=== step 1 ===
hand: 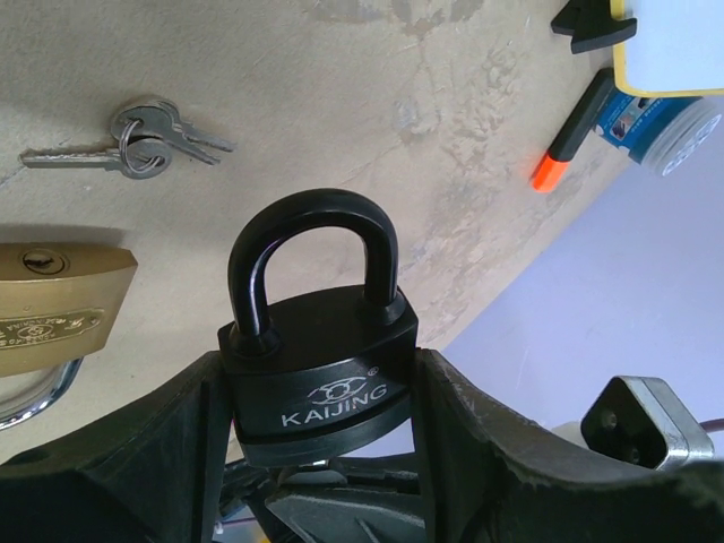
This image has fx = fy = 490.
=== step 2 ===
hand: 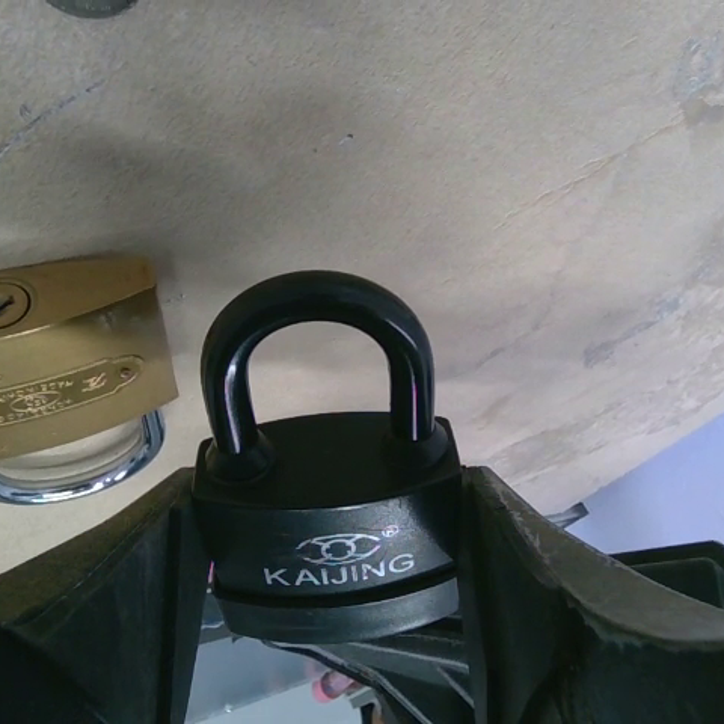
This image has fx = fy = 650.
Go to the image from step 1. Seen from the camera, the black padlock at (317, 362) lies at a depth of 12.6 cm.
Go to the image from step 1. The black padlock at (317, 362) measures 5.5 cm across.
